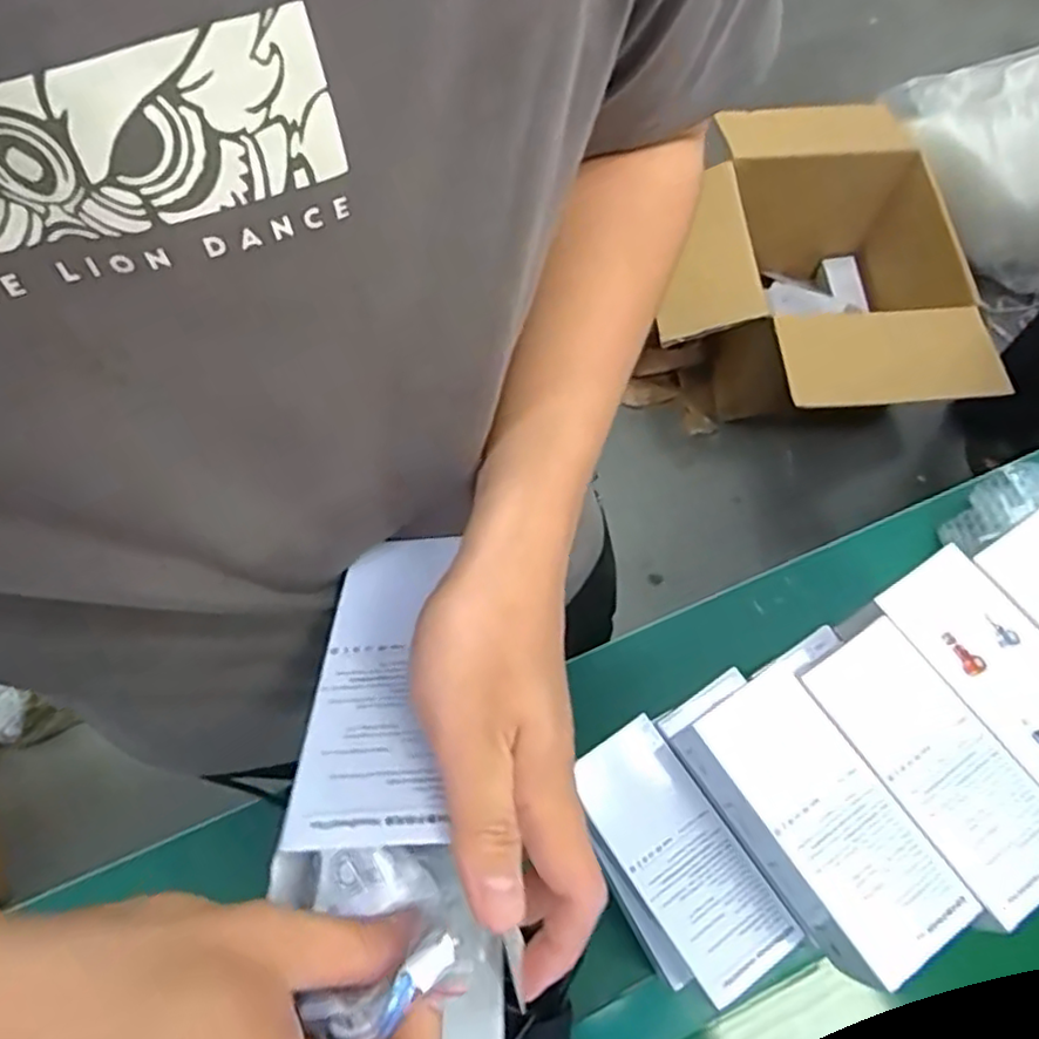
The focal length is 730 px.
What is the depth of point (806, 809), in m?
0.406
